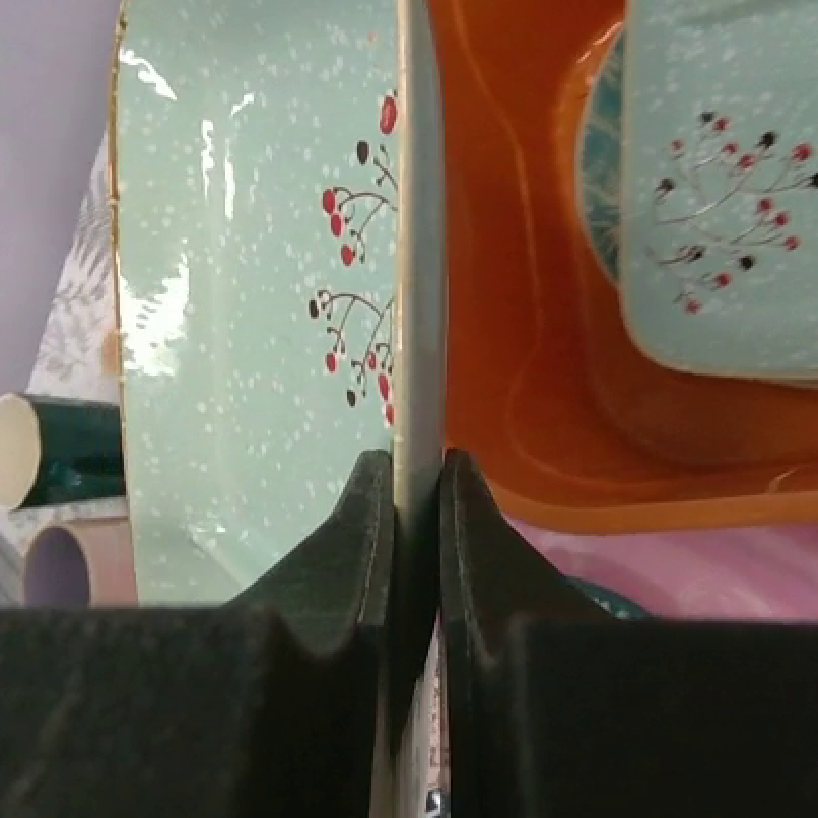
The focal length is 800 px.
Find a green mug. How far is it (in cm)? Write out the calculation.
Pixel: (47, 449)
Opposite edges: (45, 396), (52, 503)
Size in pixels = √((52 − 45)² + (503 − 396)²) = 107 px
Real size ≈ 7.6 cm
Distance = focal length × real size ÷ size in pixels = 800 × 7.6 ÷ 107 = 56.8 cm
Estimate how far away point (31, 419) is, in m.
0.549
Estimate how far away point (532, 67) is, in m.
0.404
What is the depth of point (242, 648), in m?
0.035
